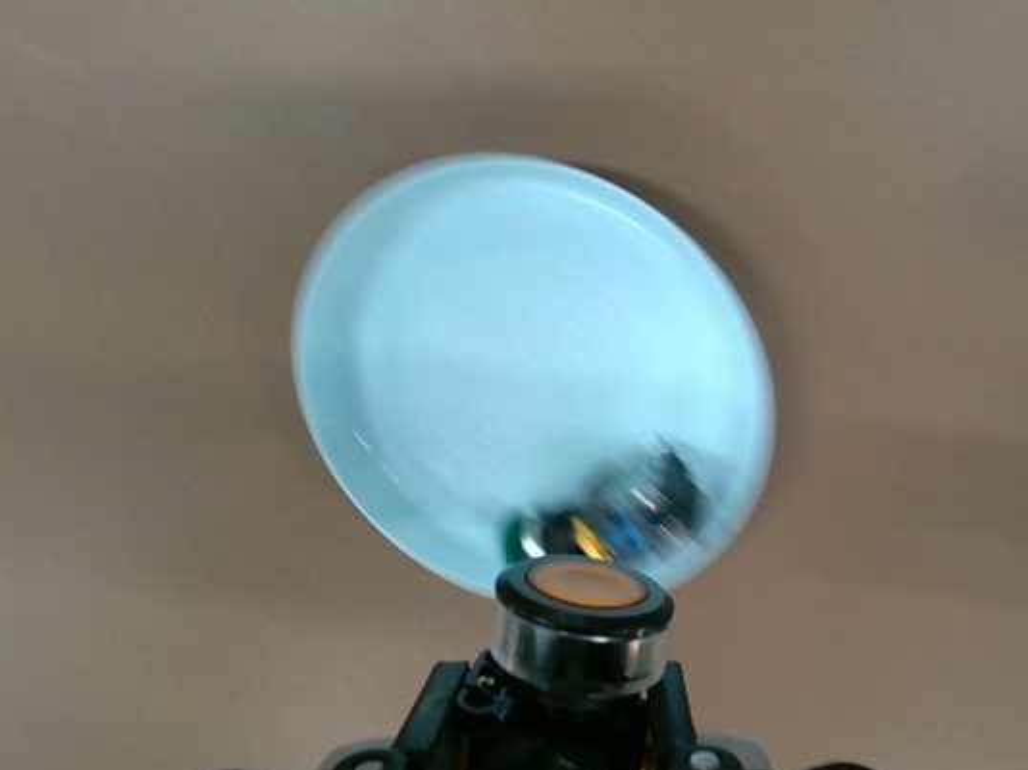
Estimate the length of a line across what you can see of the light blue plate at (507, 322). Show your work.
Physical span ≈ 18.5 cm
Edges: (296, 385), (765, 360)
Span in the image = √((765 − 296)² + (385 − 360)²) = 470 px
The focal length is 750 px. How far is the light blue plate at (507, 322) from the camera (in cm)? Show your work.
Distance from the camera = focal length × physical span ÷ span in the image = 750 × 18.5 ÷ 470 = 29.5 cm
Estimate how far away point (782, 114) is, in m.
0.238
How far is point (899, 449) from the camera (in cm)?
27.8
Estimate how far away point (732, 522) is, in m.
0.306
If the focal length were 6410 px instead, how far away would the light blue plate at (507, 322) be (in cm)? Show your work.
Distance from the camera = focal length × physical span ÷ span in the image = 6410 × 18.5 ÷ 470 = 252.3 cm
